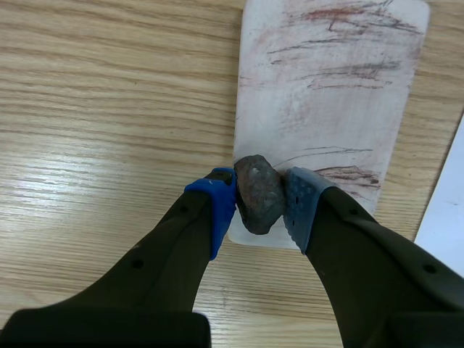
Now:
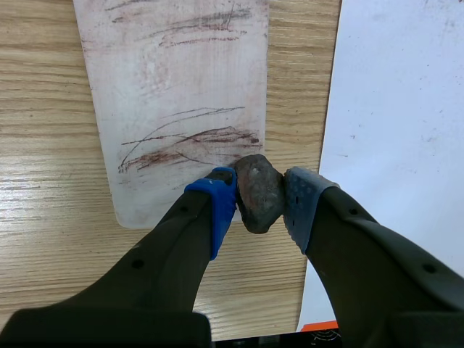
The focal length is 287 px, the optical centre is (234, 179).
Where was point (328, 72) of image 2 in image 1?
[455, 122]
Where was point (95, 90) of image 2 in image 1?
[240, 120]
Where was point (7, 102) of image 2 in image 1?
[155, 119]
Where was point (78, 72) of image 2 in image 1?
[220, 99]
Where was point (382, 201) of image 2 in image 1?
out of view
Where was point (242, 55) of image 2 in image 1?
[382, 102]
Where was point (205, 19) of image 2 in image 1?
[355, 68]
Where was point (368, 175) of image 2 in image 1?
out of view
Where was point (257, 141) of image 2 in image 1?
[377, 182]
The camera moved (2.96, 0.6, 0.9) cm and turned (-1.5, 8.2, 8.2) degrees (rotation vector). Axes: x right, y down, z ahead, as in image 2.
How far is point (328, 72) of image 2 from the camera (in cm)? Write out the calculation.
Same point in image 1: (455, 122)
Lens distortion: small
Without the rotation = (455, 122) rotated by (1.5, -8.2, -8.2) degrees = (387, 94)
Parallax in x = 387 - 328 = 59 px
Pixels from centre = 387 - 234 = 153 px
Depth = (focal length × move right - pixels from centre × move ahead) / parallax = (287 × 2.96 - 153 × 0.9) / 59 = (849.52 - 137.7) / 59 = 711.82 / 59 = 12.1 cm
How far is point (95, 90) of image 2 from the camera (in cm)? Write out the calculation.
Same point in image 1: (240, 120)
Lens distortion: small
Without the rotation = (240, 120) rotated by (1.5, -8.2, -8.2) degrees = (190, 114)
Parallax in x = 190 - 95 = 95 px
Pixels from centre = 190 - 234 = -44 px
Depth = (focal length × move right - pixels from centre × move ahead) / parallax = (287 × 2.96 - (-44) × 0.9) / 95 = (849.52 - (-39.6)) / 95 = 889.12 / 95 = 9.4 cm
